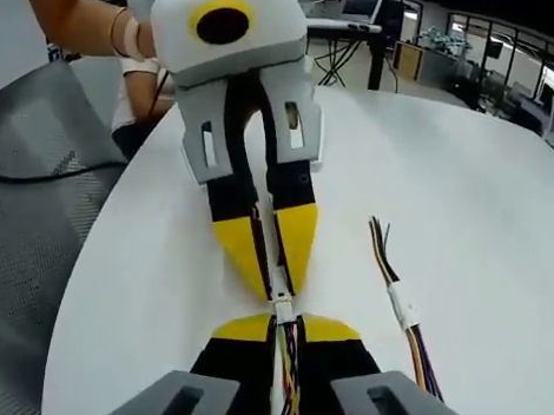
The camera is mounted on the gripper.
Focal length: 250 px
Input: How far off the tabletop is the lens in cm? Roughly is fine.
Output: 15 centimetres
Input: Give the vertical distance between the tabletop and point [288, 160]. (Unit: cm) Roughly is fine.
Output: 8 centimetres
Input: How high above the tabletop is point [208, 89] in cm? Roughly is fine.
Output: 11 centimetres
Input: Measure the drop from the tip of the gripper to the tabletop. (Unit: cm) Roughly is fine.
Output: 2 centimetres
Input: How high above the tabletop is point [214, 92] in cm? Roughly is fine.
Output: 11 centimetres
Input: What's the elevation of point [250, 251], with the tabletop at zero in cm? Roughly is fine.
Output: 5 centimetres
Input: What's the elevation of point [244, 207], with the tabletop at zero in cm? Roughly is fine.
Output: 6 centimetres
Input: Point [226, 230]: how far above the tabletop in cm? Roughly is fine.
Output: 5 centimetres
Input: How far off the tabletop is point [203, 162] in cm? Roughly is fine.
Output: 8 centimetres
